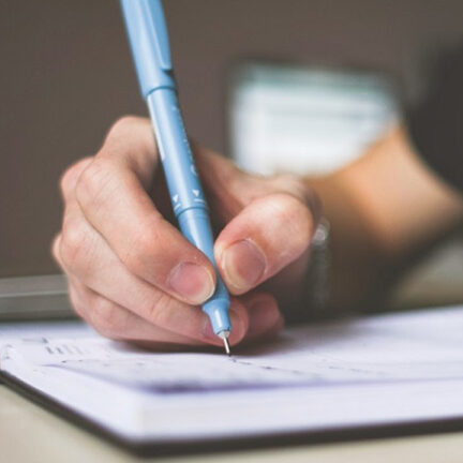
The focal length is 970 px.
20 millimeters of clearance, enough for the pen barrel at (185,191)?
Yes

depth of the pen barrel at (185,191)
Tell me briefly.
The estimated depth of the pen barrel at (185,191) from the camera is 0.307 meters.

